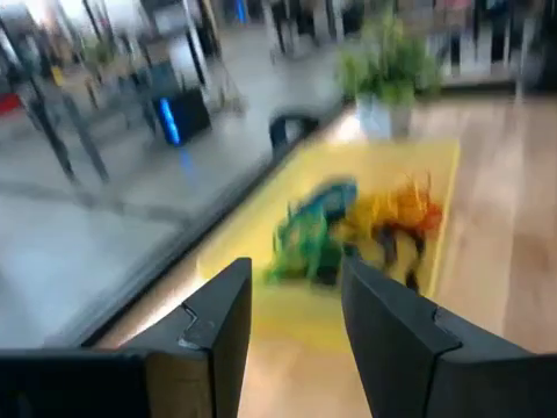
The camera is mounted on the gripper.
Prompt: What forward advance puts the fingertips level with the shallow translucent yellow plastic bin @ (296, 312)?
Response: 182mm

